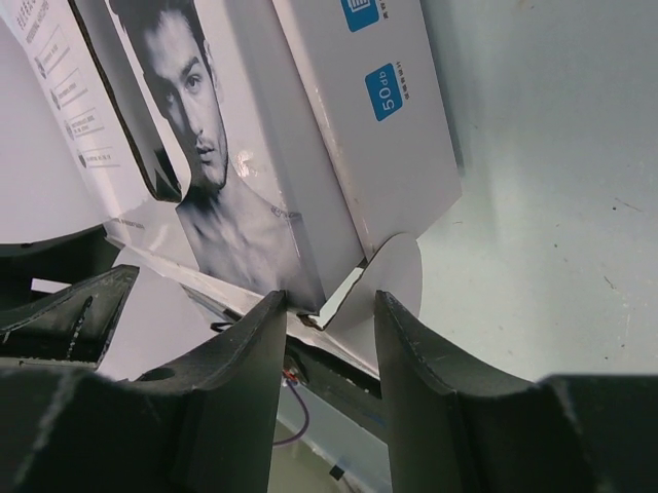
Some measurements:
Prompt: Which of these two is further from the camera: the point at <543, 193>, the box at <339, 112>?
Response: point at <543, 193>

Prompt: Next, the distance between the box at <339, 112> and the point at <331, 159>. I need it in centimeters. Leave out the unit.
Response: 1.4

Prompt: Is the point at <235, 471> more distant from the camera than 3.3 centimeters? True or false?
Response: true

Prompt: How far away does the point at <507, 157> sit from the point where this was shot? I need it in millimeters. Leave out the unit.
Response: 176

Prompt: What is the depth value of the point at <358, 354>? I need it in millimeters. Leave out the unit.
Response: 146

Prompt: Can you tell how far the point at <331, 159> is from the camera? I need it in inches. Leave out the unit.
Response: 4.9

